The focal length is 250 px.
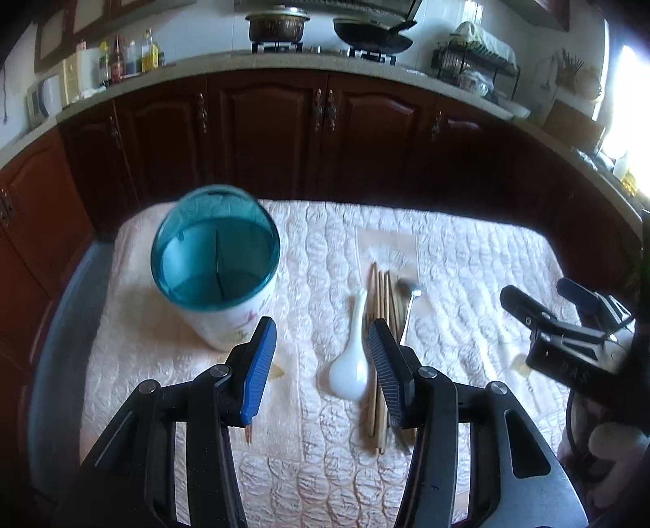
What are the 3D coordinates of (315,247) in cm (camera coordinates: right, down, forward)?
(-0.9, -2.7, 35.7)

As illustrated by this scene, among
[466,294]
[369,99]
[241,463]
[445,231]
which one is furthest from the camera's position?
[369,99]

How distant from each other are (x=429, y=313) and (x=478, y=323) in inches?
3.51

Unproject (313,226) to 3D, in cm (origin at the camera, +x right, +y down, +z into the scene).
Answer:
(-1.2, -5.9, 36.1)

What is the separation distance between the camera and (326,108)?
71.9 centimetres

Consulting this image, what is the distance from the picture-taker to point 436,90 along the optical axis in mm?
650

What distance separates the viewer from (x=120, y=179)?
773 millimetres

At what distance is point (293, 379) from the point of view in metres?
0.249

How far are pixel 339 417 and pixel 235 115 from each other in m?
0.874

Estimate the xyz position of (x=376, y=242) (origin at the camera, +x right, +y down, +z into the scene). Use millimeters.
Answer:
(83, -36, 370)

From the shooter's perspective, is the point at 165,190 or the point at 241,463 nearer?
the point at 241,463

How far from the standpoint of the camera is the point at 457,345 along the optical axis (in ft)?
0.954

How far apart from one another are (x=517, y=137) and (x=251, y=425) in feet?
3.989

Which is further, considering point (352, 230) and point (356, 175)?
point (356, 175)

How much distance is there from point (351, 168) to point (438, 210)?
0.481m

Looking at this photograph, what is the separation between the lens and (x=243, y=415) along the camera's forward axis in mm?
65

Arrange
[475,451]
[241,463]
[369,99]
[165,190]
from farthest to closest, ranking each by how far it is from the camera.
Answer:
[165,190] → [369,99] → [241,463] → [475,451]

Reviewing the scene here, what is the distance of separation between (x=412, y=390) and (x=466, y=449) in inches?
9.72

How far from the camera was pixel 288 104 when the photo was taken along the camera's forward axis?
700 mm

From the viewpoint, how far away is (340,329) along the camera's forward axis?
0.975ft

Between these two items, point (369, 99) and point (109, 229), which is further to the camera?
point (109, 229)

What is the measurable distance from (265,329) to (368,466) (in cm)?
20.0

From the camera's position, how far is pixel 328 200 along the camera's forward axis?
100.3cm
